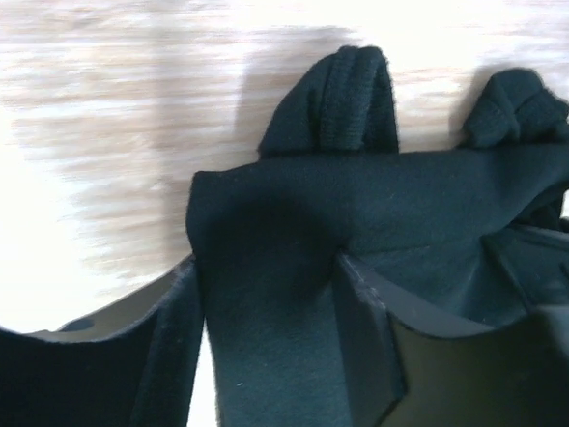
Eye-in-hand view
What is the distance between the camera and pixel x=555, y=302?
Roughly 0.164 m.
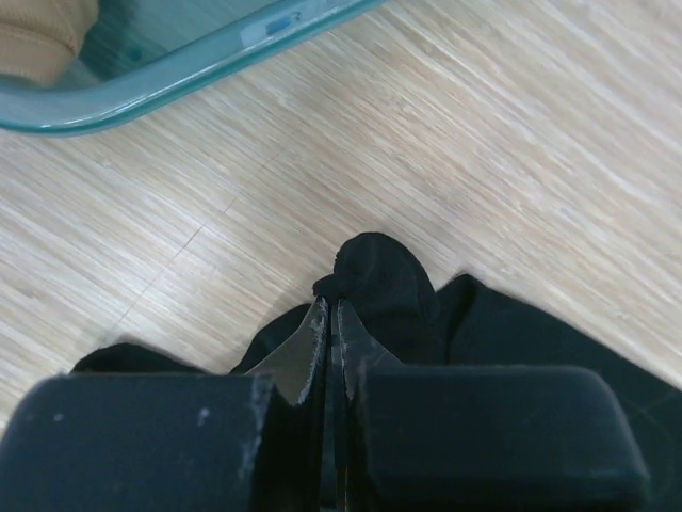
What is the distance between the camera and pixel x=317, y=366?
Roughly 0.089 m.
